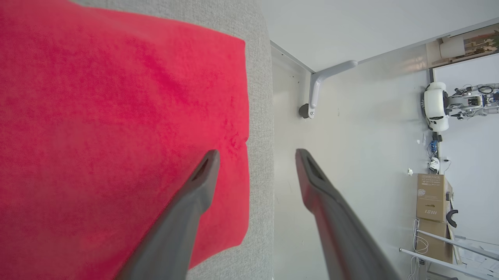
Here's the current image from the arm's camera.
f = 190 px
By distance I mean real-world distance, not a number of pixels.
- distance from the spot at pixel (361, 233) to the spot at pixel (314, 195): 0.02 m.
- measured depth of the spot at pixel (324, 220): 0.07 m.
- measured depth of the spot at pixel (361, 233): 0.06 m.
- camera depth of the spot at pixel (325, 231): 0.07 m.
